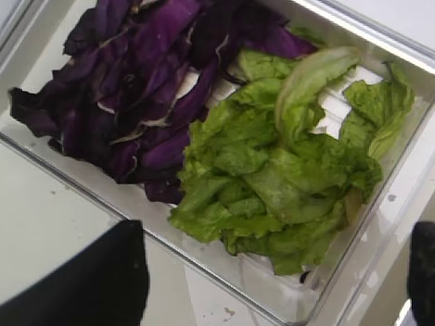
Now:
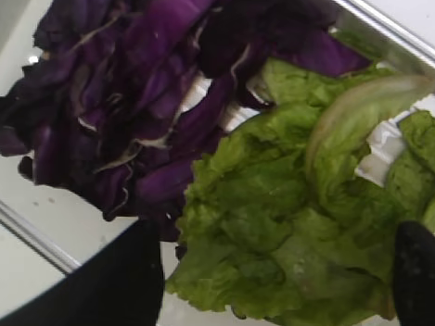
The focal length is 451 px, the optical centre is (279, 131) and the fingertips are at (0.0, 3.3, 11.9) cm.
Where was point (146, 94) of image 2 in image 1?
[150, 85]
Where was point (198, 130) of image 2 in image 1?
[191, 108]
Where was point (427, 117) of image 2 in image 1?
[362, 84]
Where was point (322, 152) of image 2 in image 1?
[286, 106]
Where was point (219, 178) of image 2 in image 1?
[210, 137]
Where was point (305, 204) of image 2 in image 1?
[277, 146]
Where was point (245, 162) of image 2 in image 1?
[229, 125]
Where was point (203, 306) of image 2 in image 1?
[202, 238]
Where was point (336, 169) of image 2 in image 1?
[298, 118]
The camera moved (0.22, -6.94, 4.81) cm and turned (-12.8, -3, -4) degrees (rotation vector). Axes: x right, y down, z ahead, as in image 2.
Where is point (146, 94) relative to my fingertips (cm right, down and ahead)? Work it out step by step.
Same point in image 1: (150, 85)
Lens distortion: small
Without the rotation = (150, 85) rotated by (12.8, 3, 4) degrees = (177, -28)
Parallax in y = -28 - 94 = -122 px
Pixels from centre = -28 - 131 = -159 px
Depth = (focal length * move down - pixels from centre * move ahead) / parallax = (451 * (-6.94) - (-159) * 4.81) / (-122) = (-3129.94 - (-764.79)) / (-122) = -2365.15 / (-122) = 19.4 cm
Right of the camera = (x - centre x) * depth / focal length = (146 - 279) * 19.4 / 451 = -5.7 cm
Down from the camera = (y - centre y) * depth / focal length = (94 - 131) * 19.4 / 451 = -1.6 cm
From the fingertips = (right, down, depth) - fingertips = (-5.7, -1.6, 19.4) - (0.0, 3.3, 11.9) = (-5.7, -4.9, 7.5) cm
Would closing now pinch that exact spot? no
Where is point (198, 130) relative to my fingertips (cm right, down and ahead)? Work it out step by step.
Same point in image 1: (191, 108)
Lens distortion: small
Without the rotation = (191, 108) rotated by (12.8, 3, 4) degrees = (218, -1)
Parallax in y = -1 - 130 = -131 px
Pixels from centre = -1 - 131 = -132 px
Depth = (focal length * move down - pixels from centre * move ahead) / parallax = (451 * (-6.94) - (-132) * 4.81) / (-131) = (-3129.94 - (-634.92)) / (-131) = -2495.02 / (-131) = 19.0 cm
Right of the camera = (x - centre x) * depth / focal length = (198 - 279) * 19.0 / 451 = -3.4 cm
Down from the camera = (y - centre y) * depth / focal length = (130 - 131) * 19.0 / 451 = 0.0 cm
From the fingertips = (right, down, depth) - fingertips = (-3.4, 0.0, 19.0) - (0.0, 3.3, 11.9) = (-3.4, -3.3, 7.1) cm
Would closing now pinch that exact spot? no
